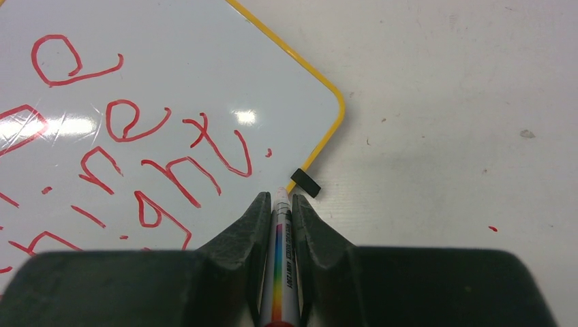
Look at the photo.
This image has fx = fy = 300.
Prompt: In this picture, how far from the camera is the point at (461,95)? (Unit: mm) Just the number.
Response: 300

Prompt: How far apart, point to point, are the point at (506,125) and the point at (287,263)? (Unit: mm) Just the number.
Response: 293

Prompt: Distance between the point at (396,127) and the point at (313,93) please
(Unit: mm) Just the number.
Response: 96

Prompt: Is the point at (396,127) farther from the camera than the point at (287,263), or is it the other way around?
Response: point at (396,127)

Prompt: How far away does the point at (313,93) sit from the point where this was shot? (Unit: mm) Just the number.
Response: 283

